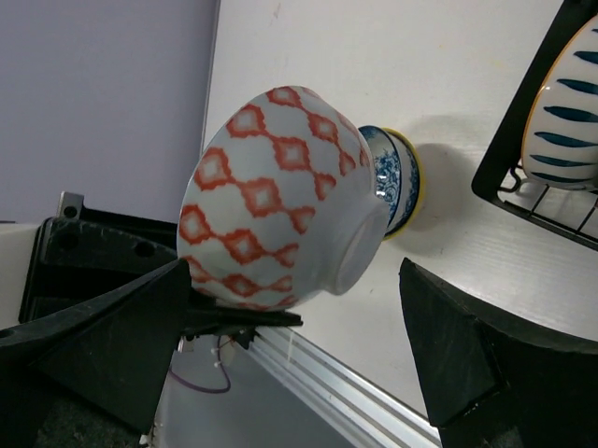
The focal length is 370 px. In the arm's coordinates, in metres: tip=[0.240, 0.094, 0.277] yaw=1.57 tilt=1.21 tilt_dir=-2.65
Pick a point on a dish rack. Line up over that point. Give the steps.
Dish rack: at (567, 214)
Going straight down, the gripper lands at: (293, 267)
Gap right in the picture ≈ 0.024 m
Gap up in the picture ≈ 0.039 m
Picture right, in the arm's axes = (cos(yaw), sin(yaw)) = (cos(1.57), sin(1.57)) = (0.001, 1.000)
Picture up, in the arm's axes = (-sin(yaw), cos(yaw)) = (-1.000, 0.001)
Move = gap right × picture right + gap up × picture up = 0.024 × (0.001, 1.000) + 0.039 × (-1.000, 0.001) = (-0.039, 0.024) m
New position = tip + move = (0.240, 0.094) + (-0.039, 0.024) = (0.201, 0.118) m
Length of the move = √((-0.039)² + 0.024²) = 0.046 m
Already lined up (within 0.02 m)? 0.046 ≥ 0.02, so no
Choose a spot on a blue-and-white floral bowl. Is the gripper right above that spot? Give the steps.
Blue-and-white floral bowl: at (399, 179)
Going straight down, the gripper lands at: (293, 267)
Gap right in the picture ≈ -0.084 m (as if seen from straight overhead; perspective puts the point's pixel right of the landing spot)
Gap up in the picture ≈ 0.074 m
Picture right, in the arm's axes = (cos(yaw), sin(yaw)) = (cos(1.57), sin(1.57)) = (0.001, 1.000)
Picture up, in the arm's axes = (-sin(yaw), cos(yaw)) = (-1.000, 0.001)
Move = gap right × picture right + gap up × picture up = -0.084 × (0.001, 1.000) + 0.074 × (-1.000, 0.001) = (-0.074, -0.084) m
New position = tip + move = (0.240, 0.094) + (-0.074, -0.084) = (0.166, 0.010) m
Length of the move = √((-0.074)² + (-0.084)²) = 0.112 m
Lined up (within 0.02 m)? 0.112 ≥ 0.02, so no
